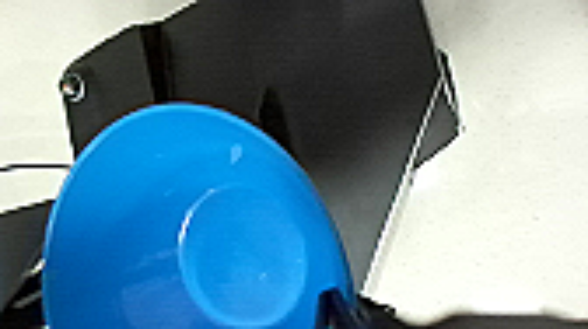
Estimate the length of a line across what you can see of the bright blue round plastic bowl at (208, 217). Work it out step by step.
True span ~ 12.8 cm
Edge pixels: (50, 217), (327, 217)
Span in the image = 327 - 50 = 277 px
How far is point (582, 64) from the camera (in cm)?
55.6
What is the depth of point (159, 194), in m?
0.173
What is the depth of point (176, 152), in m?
0.161
